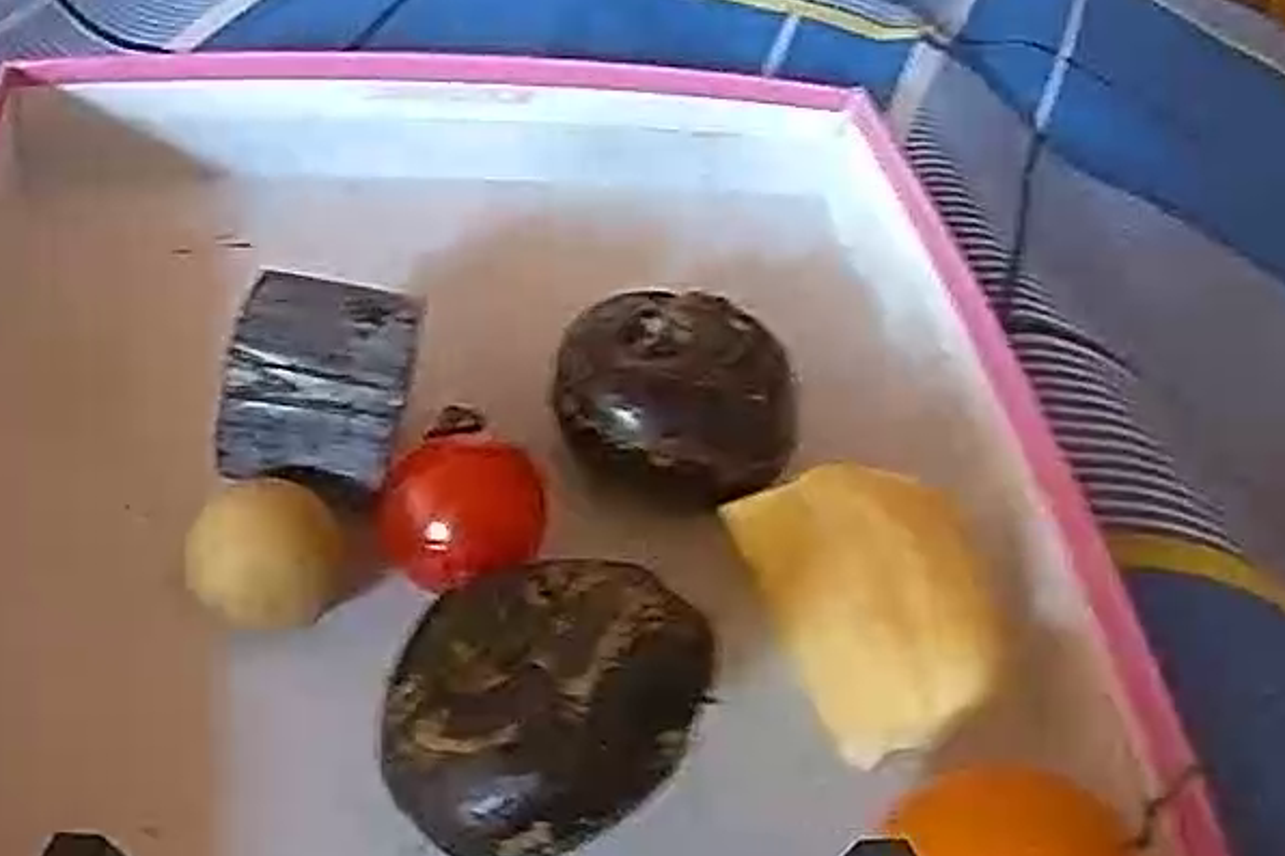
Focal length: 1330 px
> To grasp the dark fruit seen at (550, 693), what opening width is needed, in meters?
0.044
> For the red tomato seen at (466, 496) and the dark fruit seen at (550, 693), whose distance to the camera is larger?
red tomato
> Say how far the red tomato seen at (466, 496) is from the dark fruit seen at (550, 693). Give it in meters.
0.045
